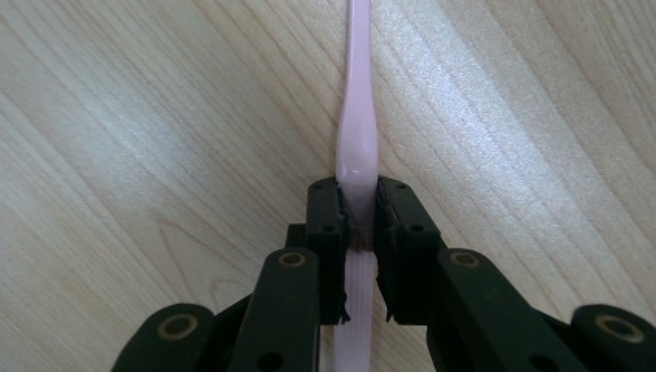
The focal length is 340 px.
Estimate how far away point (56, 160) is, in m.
0.112
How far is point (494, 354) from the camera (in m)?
0.047
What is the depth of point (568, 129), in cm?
10.2
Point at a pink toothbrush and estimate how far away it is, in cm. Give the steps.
Position in the image: (356, 130)
Endpoints: (337, 185), (376, 186)
Span in pixels = √((376 - 337)² + (186 - 185)²) = 39 px
Actual span ≈ 1.0 cm
Depth = focal length · actual span / span in pixels = 340 · 1.0 / 39 = 8.7 cm
